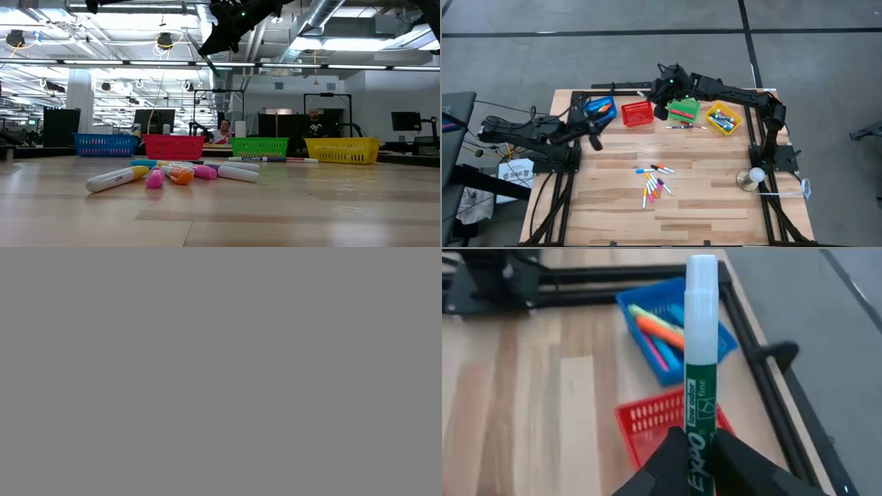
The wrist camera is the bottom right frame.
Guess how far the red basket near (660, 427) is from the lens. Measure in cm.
38.8cm

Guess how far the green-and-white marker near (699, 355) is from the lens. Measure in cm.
8.8cm

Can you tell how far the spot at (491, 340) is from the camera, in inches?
17.8in

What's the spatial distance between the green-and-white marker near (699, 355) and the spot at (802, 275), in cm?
230.6cm

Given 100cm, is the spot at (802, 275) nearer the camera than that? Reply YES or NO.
NO

